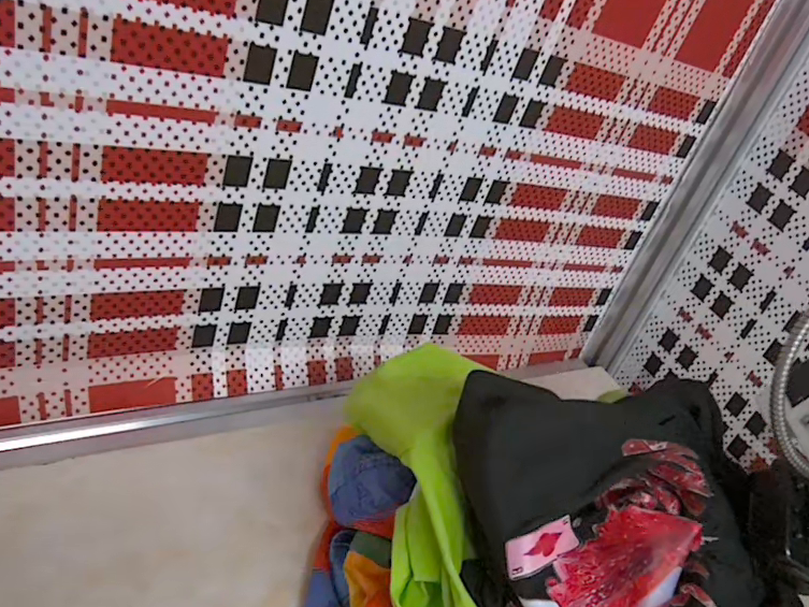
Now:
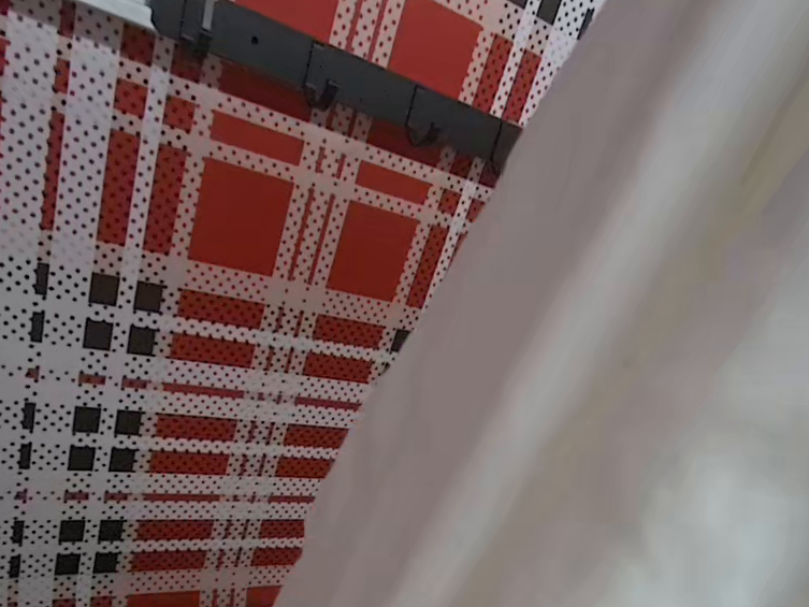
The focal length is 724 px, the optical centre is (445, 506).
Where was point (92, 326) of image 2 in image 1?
out of view
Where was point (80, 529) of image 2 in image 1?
out of view
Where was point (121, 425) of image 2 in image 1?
out of view
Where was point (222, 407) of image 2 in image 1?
out of view
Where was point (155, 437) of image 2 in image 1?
out of view
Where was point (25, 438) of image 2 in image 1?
out of view
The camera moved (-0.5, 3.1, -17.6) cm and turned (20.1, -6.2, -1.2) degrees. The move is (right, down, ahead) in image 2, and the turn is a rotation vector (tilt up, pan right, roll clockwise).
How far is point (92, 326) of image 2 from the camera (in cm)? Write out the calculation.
Match in image 1: out of view, so can't triangulate
Estimated depth ~ 53.8 cm
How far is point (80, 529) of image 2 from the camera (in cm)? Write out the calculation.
Match in image 1: out of view, so can't triangulate
Estimated depth ~ 62.1 cm
